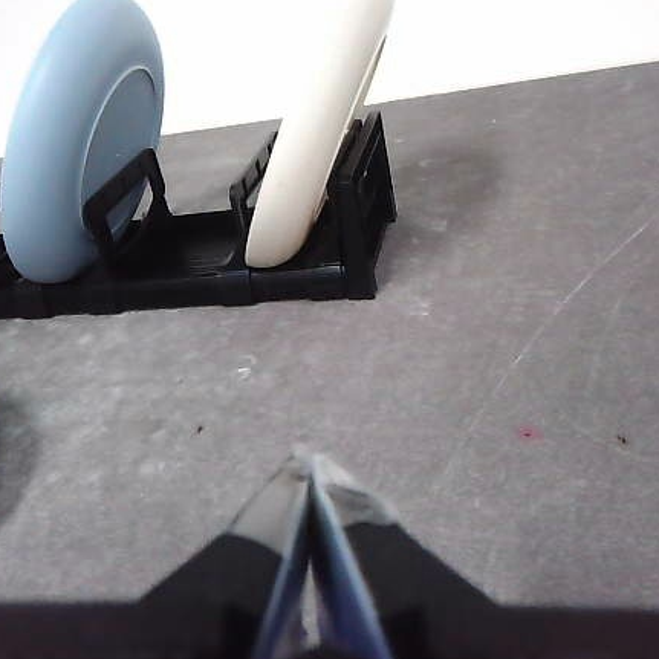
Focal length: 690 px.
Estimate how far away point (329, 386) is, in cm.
36.0
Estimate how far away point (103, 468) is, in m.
0.342
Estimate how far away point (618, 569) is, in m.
0.239
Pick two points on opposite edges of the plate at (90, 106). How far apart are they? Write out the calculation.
Real span ≈ 17.7 cm
Edges: (15, 265), (142, 10)
Span in pixels = √((142 − 15)² + (265 − 10)²) = 285 px
